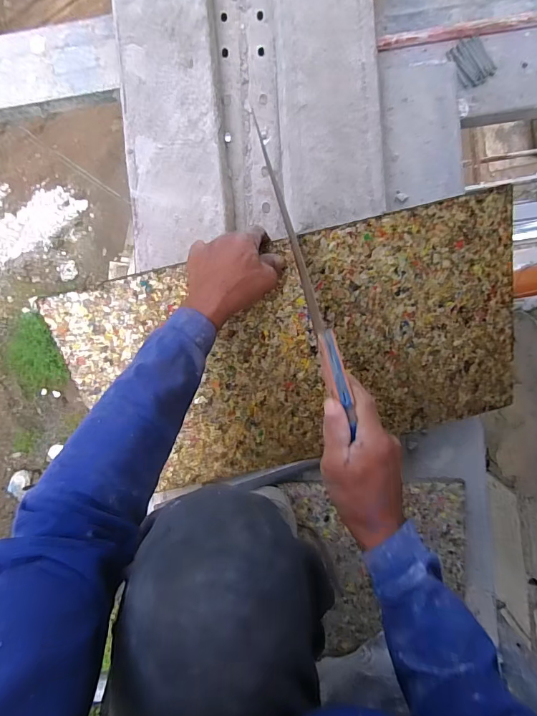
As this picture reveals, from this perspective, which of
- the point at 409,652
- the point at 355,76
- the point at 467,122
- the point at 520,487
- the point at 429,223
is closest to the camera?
the point at 409,652

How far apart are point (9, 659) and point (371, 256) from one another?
1.594 feet

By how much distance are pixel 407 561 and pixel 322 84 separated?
2.215 feet

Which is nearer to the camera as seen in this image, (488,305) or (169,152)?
(488,305)

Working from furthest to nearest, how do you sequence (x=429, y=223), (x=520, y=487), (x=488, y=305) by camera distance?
(x=520, y=487) → (x=488, y=305) → (x=429, y=223)

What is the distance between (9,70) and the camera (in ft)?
2.681

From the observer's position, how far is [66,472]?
0.307 meters

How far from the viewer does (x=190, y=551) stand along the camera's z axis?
0.793 feet

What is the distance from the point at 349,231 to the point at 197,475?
409mm

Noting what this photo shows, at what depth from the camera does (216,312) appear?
400mm

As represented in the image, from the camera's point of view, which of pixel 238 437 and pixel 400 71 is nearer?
pixel 238 437

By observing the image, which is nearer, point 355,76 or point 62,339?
point 62,339

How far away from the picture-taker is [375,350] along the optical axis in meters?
0.558

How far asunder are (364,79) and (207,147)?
0.891ft

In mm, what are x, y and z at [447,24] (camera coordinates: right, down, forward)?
(325, -606, 741)

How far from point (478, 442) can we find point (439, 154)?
0.491 meters

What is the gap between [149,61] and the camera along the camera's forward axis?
0.648 metres

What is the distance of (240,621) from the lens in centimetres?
22.8

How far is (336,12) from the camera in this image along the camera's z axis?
639 mm

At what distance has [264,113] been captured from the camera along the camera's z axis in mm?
690

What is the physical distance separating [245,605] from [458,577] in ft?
1.839

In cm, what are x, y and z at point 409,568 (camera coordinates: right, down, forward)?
(11.5, 17.1, 33.2)

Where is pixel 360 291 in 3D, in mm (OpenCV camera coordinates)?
(118, -86, 523)
